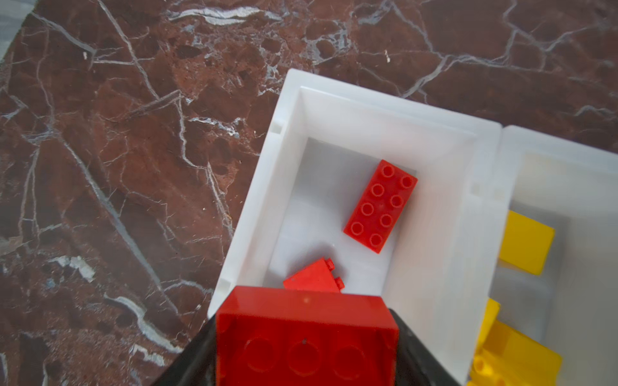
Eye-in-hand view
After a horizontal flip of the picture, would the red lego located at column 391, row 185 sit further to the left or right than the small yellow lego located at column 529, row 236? right
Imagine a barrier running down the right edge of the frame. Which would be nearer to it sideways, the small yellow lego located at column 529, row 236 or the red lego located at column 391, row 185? the small yellow lego
